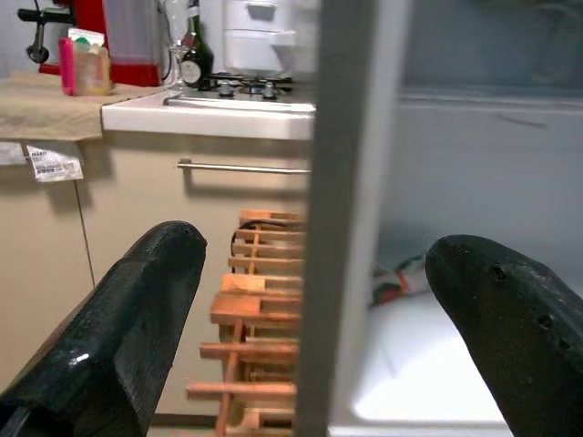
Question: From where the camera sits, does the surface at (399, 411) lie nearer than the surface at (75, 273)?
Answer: yes

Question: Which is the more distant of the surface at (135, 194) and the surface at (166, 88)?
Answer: That would be the surface at (166, 88).

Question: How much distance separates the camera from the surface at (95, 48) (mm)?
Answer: Roughly 650 millimeters.

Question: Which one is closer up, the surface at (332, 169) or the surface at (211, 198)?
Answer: The surface at (332, 169) is nearer.

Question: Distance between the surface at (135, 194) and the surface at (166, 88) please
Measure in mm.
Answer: I'd say 359 millimeters.

